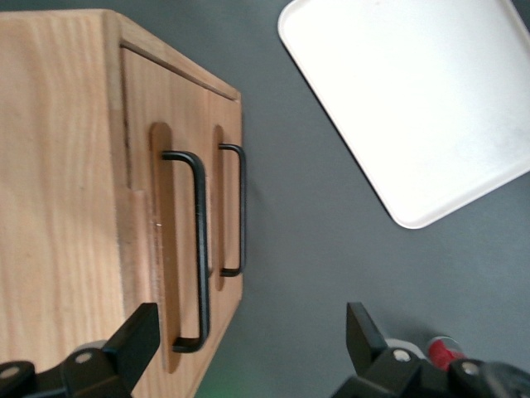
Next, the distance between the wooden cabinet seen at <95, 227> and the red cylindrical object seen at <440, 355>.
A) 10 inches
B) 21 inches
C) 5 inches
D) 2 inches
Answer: B)
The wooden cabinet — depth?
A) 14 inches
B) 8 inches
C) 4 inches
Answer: B)
